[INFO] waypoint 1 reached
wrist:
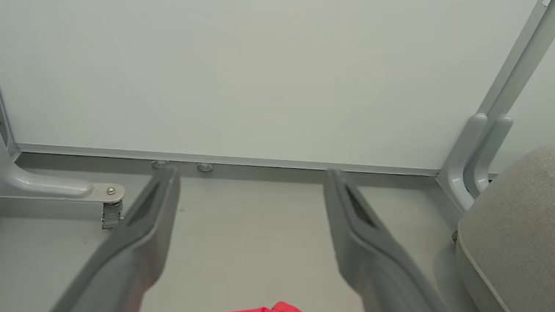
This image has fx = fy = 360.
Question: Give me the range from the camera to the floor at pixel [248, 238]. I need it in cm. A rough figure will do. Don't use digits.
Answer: Sixty-five centimetres

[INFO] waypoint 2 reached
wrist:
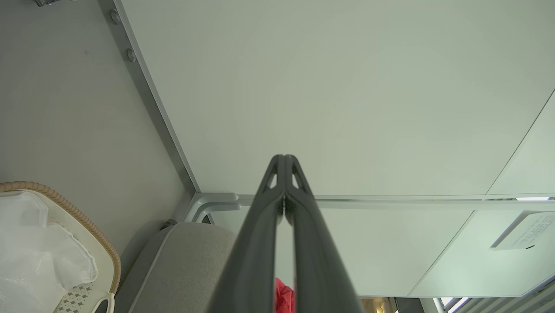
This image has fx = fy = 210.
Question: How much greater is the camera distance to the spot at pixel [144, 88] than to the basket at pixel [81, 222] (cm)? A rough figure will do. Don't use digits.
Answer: Twenty-nine centimetres

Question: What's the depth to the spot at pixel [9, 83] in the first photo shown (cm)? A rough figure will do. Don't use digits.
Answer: Sixty-two centimetres

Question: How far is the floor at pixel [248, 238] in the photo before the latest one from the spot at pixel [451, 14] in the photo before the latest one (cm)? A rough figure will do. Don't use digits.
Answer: Fifty-three centimetres

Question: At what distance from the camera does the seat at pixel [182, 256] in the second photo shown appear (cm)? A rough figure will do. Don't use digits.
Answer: Fifty-seven centimetres

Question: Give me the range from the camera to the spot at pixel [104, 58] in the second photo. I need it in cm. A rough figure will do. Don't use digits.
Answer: Forty-nine centimetres

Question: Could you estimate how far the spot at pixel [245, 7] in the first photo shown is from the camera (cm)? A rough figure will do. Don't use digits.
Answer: Sixty-one centimetres

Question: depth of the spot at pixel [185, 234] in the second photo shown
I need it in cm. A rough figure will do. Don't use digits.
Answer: Sixty-three centimetres

